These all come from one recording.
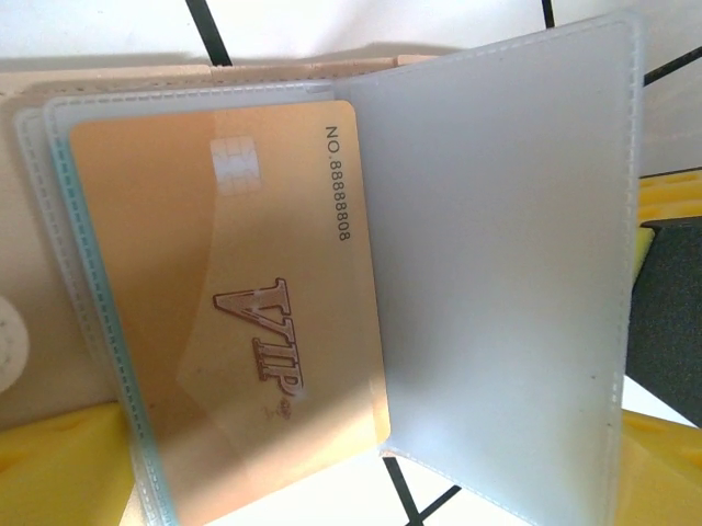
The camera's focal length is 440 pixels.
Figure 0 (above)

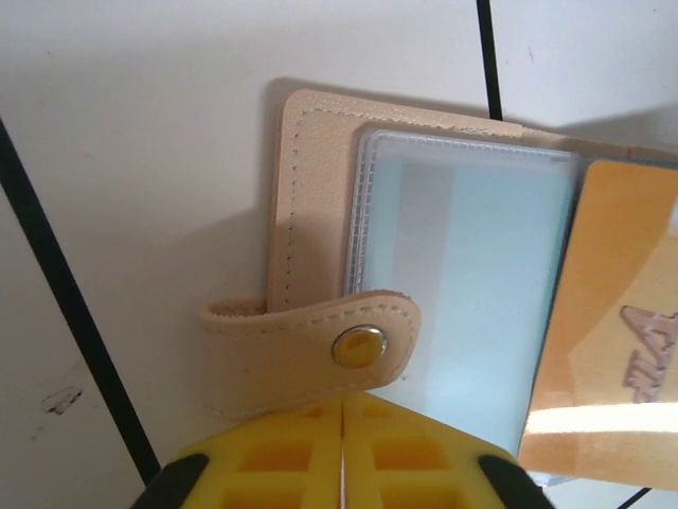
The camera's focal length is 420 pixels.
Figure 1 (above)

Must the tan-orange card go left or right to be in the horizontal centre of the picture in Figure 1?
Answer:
Left
